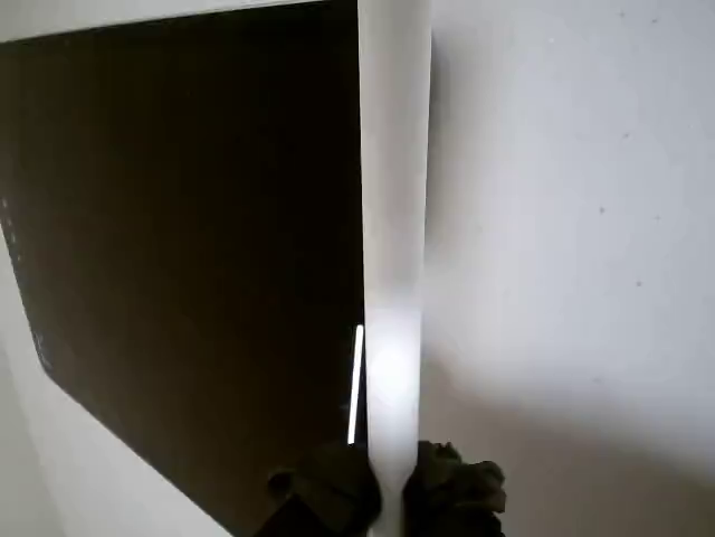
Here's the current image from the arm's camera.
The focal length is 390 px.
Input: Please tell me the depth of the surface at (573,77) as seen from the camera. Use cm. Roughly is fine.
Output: About 9 cm.
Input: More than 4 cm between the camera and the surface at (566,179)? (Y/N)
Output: Y.
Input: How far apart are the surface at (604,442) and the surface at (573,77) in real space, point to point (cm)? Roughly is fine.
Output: About 10 cm.
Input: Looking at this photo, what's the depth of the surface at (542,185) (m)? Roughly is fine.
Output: About 0.10 m.
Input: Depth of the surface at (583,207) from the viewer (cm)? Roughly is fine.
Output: About 9 cm.
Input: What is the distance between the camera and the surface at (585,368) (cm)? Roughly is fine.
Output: About 11 cm.
